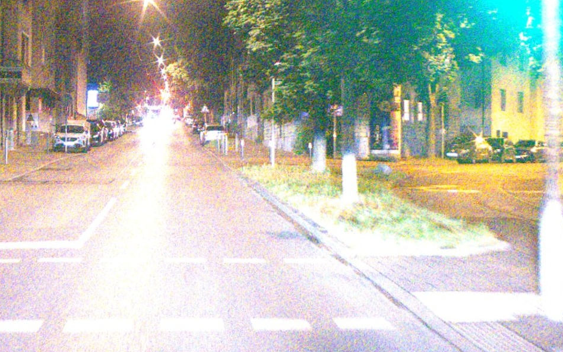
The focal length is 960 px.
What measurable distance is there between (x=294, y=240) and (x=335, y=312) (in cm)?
484

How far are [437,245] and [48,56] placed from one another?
5716cm

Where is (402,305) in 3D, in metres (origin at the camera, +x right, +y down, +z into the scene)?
(1.01, 1.04, 8.23)

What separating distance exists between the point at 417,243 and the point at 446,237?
65 cm

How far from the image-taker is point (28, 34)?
166 feet

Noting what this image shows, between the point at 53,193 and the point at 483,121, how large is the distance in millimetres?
50250

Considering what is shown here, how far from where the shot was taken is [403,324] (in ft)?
24.7

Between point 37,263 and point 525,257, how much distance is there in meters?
5.34

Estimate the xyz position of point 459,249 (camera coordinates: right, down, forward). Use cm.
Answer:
(202, 79, 1115)

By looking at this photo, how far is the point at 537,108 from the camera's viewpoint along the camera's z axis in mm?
77636

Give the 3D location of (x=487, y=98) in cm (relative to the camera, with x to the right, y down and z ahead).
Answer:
(1421, -513, 6763)

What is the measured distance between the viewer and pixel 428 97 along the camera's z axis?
162ft

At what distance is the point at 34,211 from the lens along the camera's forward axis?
16772 mm

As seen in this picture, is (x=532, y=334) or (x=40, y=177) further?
(x=40, y=177)

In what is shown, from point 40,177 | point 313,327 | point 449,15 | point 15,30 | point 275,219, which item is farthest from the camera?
point 15,30

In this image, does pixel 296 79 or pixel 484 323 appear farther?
pixel 296 79

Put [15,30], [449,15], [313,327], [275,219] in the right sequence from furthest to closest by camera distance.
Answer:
[15,30], [449,15], [275,219], [313,327]

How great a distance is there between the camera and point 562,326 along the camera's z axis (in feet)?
24.2

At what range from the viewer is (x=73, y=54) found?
76385mm

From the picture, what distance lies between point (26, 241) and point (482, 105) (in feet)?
192

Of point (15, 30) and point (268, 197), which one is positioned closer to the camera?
point (268, 197)

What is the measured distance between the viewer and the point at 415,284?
9037mm

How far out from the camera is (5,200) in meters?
19.4
